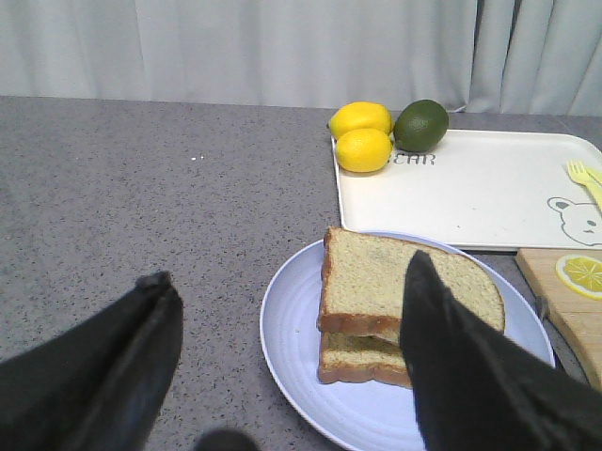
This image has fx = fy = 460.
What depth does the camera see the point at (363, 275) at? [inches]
14.2 inches

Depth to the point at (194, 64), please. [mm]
721 millimeters

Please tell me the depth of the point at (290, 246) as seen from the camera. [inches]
18.9 inches

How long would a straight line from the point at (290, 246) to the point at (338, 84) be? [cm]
36.8 centimeters

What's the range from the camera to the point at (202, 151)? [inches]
25.0 inches

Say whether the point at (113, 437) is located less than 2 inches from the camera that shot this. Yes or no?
No

